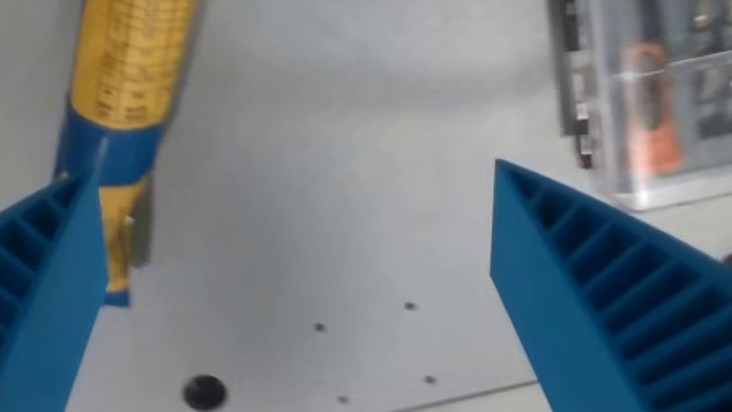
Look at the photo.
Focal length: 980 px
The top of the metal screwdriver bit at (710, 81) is 17 mm above the table.
